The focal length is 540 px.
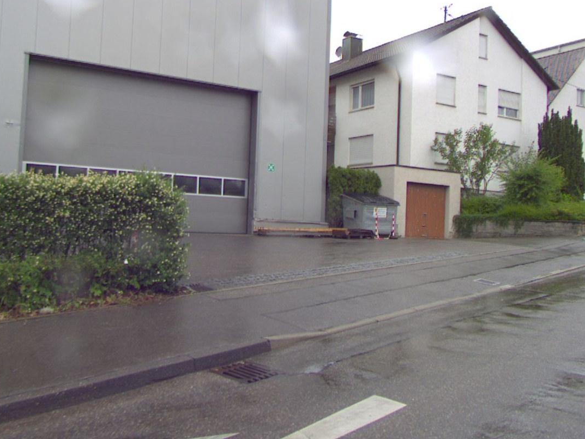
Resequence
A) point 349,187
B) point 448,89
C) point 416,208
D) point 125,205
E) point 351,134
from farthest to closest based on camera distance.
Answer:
1. point 351,134
2. point 448,89
3. point 416,208
4. point 349,187
5. point 125,205

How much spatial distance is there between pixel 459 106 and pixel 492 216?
22.4ft

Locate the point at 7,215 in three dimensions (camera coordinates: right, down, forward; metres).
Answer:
(-3.41, -0.03, 6.05)

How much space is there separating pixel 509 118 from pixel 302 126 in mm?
14655

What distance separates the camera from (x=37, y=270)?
588 cm

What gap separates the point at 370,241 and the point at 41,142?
10.5 m

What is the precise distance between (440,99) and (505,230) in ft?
23.9

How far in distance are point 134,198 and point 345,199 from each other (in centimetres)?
1493

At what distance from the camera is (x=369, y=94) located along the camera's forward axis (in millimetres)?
28905

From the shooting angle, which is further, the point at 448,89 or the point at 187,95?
the point at 448,89

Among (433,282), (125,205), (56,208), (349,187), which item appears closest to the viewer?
(56,208)

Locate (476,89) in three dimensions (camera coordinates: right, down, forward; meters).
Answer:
(8.90, -6.21, 28.36)

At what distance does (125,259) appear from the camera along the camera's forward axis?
22.4 ft

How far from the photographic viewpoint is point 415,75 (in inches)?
1024

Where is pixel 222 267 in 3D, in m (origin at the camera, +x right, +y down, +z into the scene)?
(-1.26, 0.83, 9.74)

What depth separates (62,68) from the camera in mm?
15597

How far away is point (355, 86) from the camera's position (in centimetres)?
2954

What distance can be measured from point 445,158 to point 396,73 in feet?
14.9

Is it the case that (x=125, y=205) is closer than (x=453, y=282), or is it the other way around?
(x=125, y=205)

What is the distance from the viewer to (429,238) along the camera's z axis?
19626mm

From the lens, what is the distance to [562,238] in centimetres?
1987

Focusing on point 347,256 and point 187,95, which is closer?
point 347,256

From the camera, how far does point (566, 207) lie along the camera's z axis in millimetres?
21810
